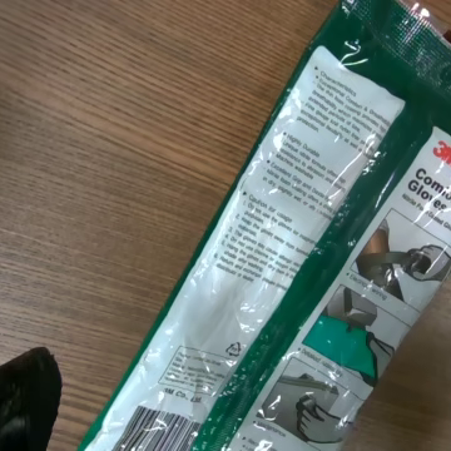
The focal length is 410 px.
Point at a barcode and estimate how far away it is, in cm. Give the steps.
Pixel: (160, 431)
Edges: (127, 428), (198, 428)
Size in pixels = 198 − 127 = 71 px
Physical size ≈ 3.6 cm
Distance from the camera = focal length × physical size / size in pixels = 410 × 3.6 / 71 = 20.8 cm
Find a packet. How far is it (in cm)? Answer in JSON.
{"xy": [388, 154], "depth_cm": 20.2}
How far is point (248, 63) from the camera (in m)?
0.196
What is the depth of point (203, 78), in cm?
19.3
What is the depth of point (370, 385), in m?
0.222
